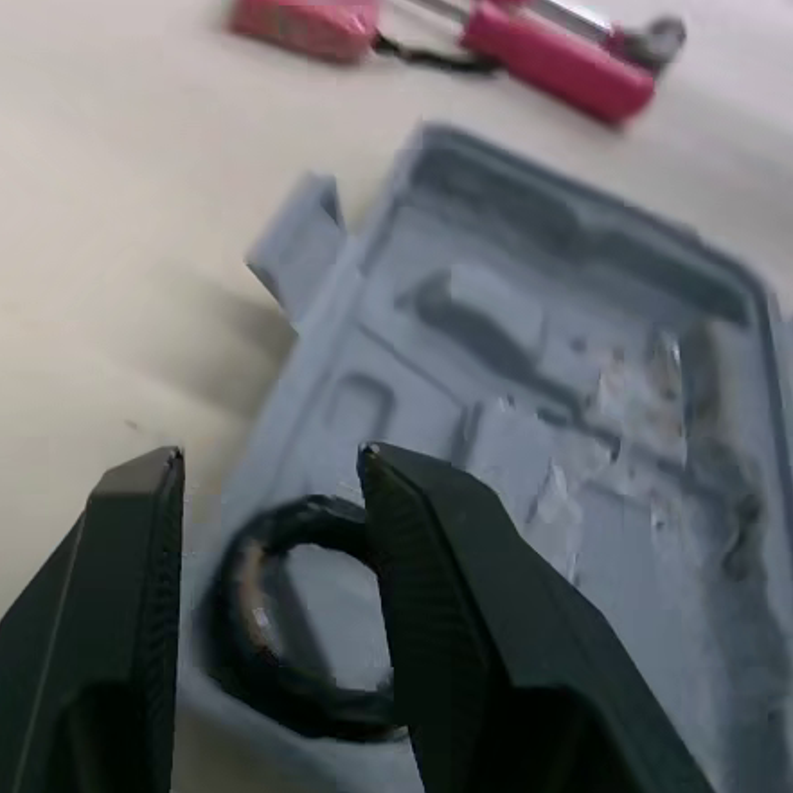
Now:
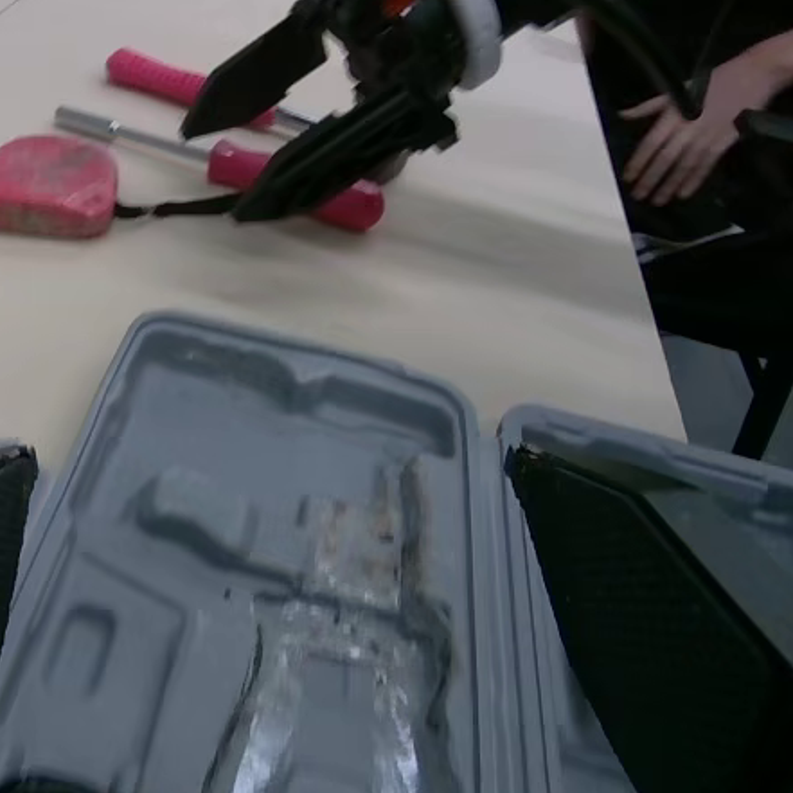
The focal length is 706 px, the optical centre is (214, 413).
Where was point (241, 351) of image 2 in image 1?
[519, 186]
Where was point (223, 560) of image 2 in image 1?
[505, 367]
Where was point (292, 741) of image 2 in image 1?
[575, 556]
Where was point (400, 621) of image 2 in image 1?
[685, 473]
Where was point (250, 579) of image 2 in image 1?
[531, 393]
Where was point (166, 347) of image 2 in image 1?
[442, 168]
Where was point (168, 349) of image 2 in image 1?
[444, 170]
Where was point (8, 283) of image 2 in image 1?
[262, 82]
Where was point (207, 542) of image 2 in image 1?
[491, 346]
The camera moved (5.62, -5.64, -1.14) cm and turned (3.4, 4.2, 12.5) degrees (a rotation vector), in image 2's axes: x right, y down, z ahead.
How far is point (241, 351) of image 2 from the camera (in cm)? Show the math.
Same point in image 1: (519, 186)
Lens distortion: small
With the camera's turn undone = (519, 186) rotated by (-3.4, -4.2, -12.5) degrees = (406, 184)
Shift in y = 184 - 351 = -167 px
Pixels from centre = 184 - 413 = -229 px
Depth = (focal length · move down - pixels from centre · move ahead) / shift = (706 · (-5.64) - (-229) · (-1.14)) / (-167) = (-3981.84 - 261.06) / (-167) = -4242.9 / (-167) = 25.4 cm
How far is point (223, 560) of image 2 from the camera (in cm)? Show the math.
Same point in image 1: (505, 367)
Lens distortion: small
With the camera's turn undone = (505, 367) rotated by (-3.4, -4.2, -12.5) degrees = (434, 355)
Shift in x = 434 - 223 = 211 px
Pixels from centre = 434 - 214 = 220 px
Depth = (focal length · move right - pixels from centre · move ahead) / shift = (706 · 5.62 - 220 · (-1.14)) / 211 = (3967.72 - (-250.8)) / 211 = 4218.52 / 211 = 20.0 cm
